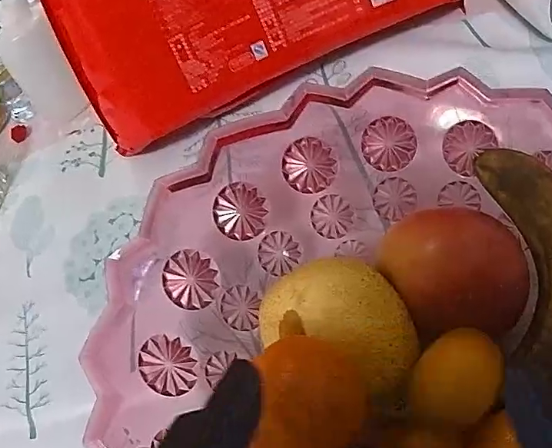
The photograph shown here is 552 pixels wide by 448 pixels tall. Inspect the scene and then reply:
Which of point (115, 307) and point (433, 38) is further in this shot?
point (433, 38)

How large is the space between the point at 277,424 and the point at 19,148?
0.39 meters

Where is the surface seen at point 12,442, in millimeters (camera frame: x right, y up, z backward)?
(-180, -134, -250)

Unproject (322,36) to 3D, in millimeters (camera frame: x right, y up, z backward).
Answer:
(28, 131, -312)

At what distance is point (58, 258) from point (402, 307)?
24.9cm

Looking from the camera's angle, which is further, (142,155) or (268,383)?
(142,155)

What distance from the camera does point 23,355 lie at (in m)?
0.28

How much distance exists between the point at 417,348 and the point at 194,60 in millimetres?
225

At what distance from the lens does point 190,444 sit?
0.277 ft

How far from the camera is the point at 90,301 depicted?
288 millimetres

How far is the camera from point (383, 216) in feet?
0.81

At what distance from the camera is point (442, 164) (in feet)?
0.77

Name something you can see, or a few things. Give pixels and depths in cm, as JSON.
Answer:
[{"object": "pink dish", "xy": [198, 283], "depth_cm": 22.6}, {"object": "pink tray", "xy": [198, 221], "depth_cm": 23.2}]

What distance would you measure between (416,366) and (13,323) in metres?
0.28

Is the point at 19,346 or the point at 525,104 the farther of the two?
the point at 19,346

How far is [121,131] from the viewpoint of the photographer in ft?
1.04

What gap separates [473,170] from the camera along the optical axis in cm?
21.3

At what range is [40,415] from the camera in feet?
0.84
